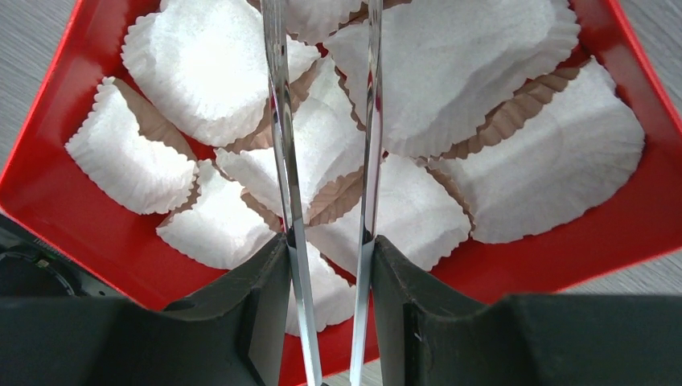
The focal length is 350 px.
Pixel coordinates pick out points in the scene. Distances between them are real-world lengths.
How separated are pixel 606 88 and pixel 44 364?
0.18 meters

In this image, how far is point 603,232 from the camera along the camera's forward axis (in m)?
0.14

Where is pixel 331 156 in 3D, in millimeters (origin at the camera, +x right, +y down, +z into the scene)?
(-3, -22, 184)

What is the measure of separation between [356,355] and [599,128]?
151 millimetres

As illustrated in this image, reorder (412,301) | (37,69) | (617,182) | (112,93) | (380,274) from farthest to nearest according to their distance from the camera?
(37,69)
(112,93)
(617,182)
(380,274)
(412,301)

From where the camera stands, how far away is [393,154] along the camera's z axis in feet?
0.57

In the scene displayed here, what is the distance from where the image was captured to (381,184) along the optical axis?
0.631 feet

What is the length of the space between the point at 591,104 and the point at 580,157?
27mm

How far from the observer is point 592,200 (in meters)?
0.16

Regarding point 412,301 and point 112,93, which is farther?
point 112,93

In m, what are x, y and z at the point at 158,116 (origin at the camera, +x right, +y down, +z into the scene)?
(-0.096, -0.044, 0.187)

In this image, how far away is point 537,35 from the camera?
13.8cm

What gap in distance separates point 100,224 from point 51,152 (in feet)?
0.16

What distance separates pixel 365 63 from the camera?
15.4 cm

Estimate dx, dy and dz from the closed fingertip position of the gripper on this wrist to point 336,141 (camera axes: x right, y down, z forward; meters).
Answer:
(0.003, -0.047, 0.028)

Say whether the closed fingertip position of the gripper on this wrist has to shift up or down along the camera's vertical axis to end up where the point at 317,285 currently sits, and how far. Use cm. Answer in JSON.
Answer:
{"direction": "down", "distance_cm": 4.3}

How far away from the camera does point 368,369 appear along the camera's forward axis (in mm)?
307

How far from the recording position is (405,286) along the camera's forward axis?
0.09 metres

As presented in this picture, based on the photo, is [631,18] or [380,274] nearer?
[380,274]

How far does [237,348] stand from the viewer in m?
0.06

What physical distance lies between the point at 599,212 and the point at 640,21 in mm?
78

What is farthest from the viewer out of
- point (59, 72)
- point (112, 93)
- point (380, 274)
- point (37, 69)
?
point (37, 69)

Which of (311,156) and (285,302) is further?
(311,156)

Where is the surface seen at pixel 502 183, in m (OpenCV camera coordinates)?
(0.086, -0.007, 0.180)

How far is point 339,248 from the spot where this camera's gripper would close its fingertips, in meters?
0.07

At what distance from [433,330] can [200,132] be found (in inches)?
6.81

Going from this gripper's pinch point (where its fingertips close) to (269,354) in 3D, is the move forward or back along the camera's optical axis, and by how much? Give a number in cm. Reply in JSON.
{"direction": "back", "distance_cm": 5.6}
